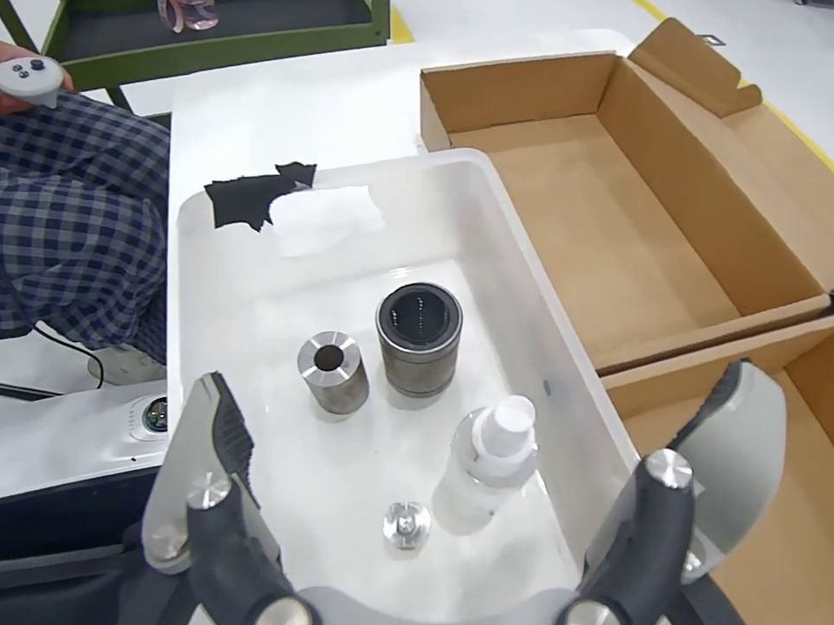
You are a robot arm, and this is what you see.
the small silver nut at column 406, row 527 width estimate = 2.4 cm
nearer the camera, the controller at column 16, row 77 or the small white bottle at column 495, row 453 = the small white bottle
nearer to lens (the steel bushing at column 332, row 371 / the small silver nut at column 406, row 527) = the small silver nut
